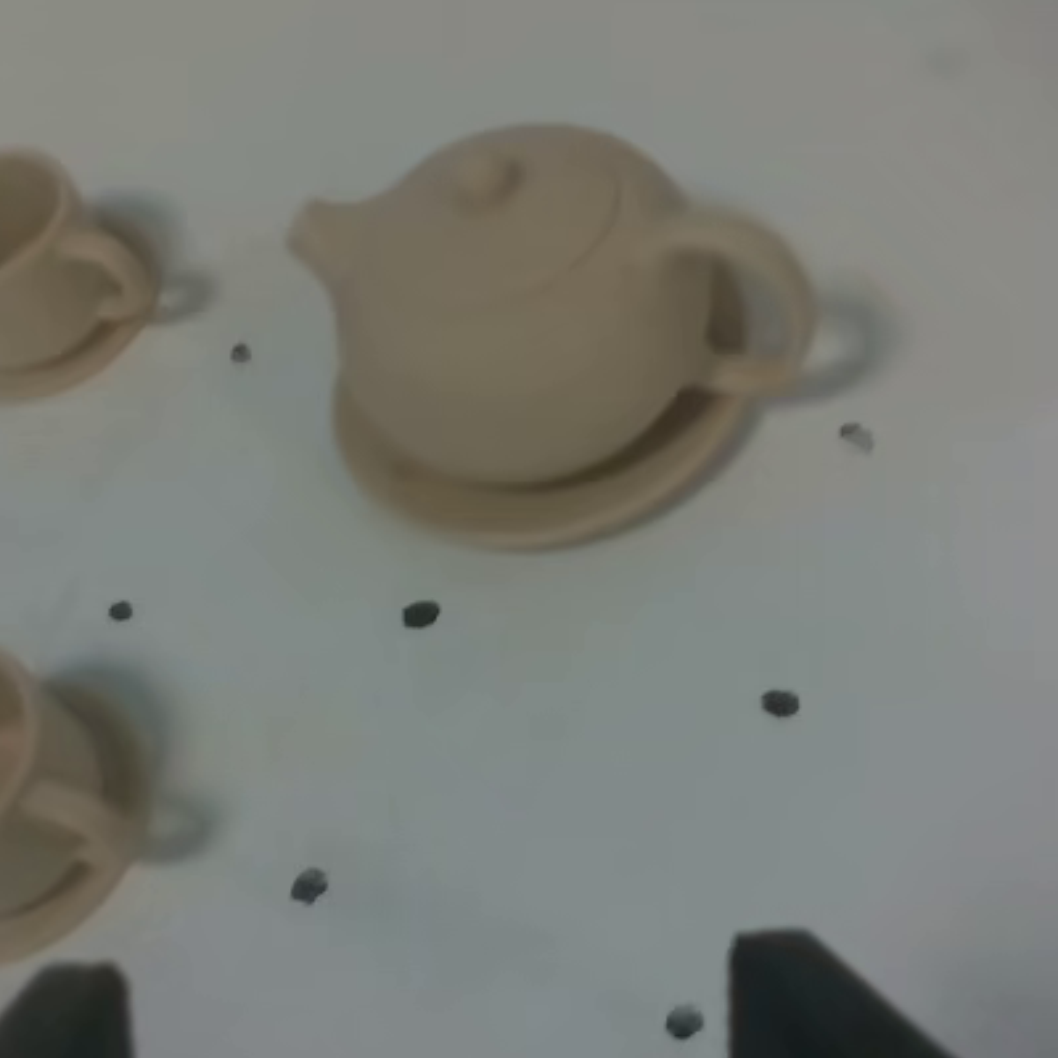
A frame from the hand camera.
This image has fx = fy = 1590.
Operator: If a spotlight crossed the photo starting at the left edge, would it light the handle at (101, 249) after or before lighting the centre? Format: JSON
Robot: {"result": "before"}
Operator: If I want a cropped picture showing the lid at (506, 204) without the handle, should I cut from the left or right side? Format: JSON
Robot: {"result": "left"}
